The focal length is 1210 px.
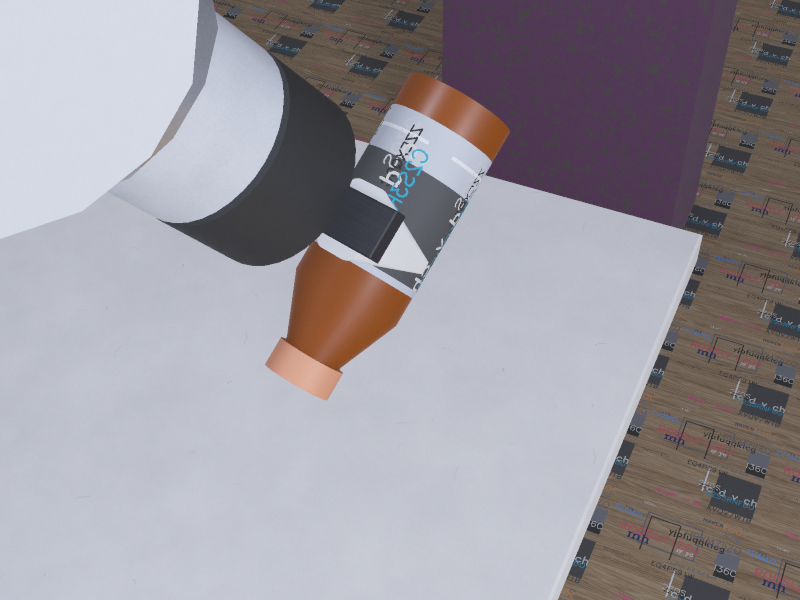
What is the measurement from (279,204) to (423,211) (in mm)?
88

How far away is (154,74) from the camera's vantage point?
319 mm

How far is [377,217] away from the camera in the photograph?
1.375ft

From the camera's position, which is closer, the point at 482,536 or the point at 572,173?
the point at 482,536

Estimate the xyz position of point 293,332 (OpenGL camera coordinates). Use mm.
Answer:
(-44, -13, -495)

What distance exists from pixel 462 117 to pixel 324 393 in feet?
0.410

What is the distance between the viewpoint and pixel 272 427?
0.793 m

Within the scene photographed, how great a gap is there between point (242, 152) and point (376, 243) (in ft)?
0.188

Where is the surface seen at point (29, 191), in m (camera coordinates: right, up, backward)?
(-0.099, 0.029, -0.324)

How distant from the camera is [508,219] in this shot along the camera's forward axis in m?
0.935

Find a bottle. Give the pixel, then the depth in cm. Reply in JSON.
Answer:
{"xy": [424, 185], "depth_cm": 48.1}

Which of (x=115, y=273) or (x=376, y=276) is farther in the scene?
(x=115, y=273)

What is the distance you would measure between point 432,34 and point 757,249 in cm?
89.8

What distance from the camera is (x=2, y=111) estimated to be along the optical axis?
30.4cm

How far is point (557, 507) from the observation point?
0.746 metres

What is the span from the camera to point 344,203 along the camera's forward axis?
1.409 feet

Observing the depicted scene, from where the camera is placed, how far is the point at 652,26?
5.805 ft

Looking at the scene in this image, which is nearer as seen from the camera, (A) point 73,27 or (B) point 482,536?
(A) point 73,27
